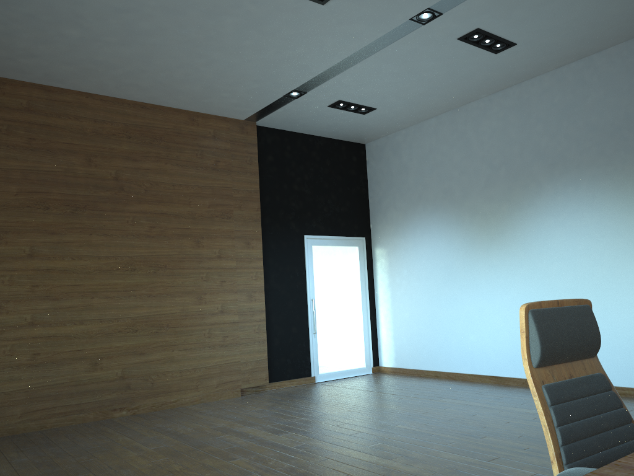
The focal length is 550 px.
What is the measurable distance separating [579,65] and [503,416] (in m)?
3.98

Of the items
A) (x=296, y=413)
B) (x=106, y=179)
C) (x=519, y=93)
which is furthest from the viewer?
(x=519, y=93)

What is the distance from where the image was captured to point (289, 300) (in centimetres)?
784

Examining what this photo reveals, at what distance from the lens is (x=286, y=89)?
655 cm

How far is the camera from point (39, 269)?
19.2ft

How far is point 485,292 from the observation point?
716 cm

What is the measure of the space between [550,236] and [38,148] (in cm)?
586

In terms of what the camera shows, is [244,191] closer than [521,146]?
No

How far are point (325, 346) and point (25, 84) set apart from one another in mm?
5083

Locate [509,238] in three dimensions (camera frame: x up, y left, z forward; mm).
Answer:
(306, -2416, 6870)

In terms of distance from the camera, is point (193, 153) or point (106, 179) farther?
point (193, 153)

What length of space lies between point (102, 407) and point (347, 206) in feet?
15.0

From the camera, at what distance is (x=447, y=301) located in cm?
765

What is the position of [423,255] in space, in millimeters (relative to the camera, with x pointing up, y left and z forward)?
(113, -1553, 8022)

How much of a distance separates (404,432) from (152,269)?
3578 mm

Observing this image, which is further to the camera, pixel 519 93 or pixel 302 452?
pixel 519 93

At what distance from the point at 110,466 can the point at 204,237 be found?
341 centimetres

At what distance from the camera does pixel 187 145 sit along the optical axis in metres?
7.01

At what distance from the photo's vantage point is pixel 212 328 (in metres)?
6.98

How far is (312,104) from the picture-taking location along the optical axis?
7088 millimetres

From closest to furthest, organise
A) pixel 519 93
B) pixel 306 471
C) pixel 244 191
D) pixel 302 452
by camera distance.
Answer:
pixel 306 471 < pixel 302 452 < pixel 519 93 < pixel 244 191

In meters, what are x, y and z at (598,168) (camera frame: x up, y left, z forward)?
(1.03, -3.08, 5.99)

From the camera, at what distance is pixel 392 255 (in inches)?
335
